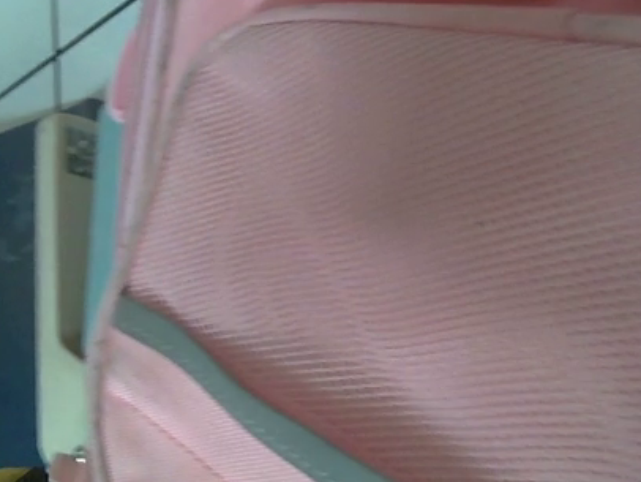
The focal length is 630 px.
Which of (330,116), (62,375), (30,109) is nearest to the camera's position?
(330,116)

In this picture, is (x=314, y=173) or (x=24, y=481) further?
(x=314, y=173)

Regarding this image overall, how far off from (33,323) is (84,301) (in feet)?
0.160

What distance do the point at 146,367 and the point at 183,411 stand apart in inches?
0.65

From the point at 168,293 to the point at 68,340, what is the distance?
4.19 inches

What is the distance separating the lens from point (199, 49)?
167 mm

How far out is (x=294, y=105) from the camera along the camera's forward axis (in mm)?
146

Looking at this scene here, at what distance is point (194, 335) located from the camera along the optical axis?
0.509 ft

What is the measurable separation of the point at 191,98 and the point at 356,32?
1.98 inches

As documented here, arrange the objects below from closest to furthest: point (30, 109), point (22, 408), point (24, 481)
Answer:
point (24, 481) → point (22, 408) → point (30, 109)

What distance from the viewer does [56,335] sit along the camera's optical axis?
248mm

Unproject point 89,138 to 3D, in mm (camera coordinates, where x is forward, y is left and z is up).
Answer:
(293, 107, 47)

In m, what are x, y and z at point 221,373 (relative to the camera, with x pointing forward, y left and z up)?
(0.148, 0.023, -0.032)

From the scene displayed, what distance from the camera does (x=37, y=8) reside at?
14.47 inches

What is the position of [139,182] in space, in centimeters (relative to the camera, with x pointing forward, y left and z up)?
(17.7, 5.1, 1.6)

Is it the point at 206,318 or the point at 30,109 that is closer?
the point at 206,318

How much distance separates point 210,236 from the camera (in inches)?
6.20

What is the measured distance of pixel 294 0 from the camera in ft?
0.501

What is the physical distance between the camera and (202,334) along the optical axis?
154 millimetres

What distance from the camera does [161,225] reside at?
0.550 ft

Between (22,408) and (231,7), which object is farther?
(22,408)

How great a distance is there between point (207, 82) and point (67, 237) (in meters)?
0.141

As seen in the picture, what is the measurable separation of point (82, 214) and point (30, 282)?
46mm
